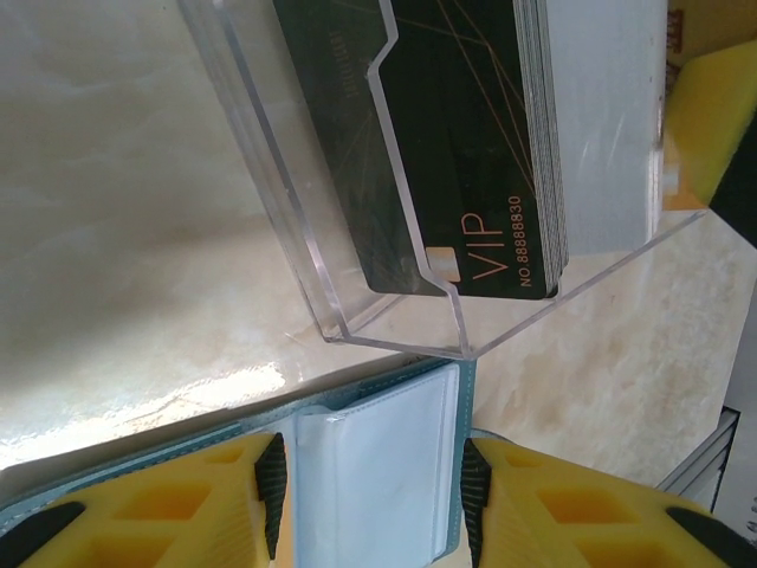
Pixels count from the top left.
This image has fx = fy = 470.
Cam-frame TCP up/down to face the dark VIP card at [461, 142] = up
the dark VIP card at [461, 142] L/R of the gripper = right
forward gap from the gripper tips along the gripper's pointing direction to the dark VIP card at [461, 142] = 4.0 centimeters
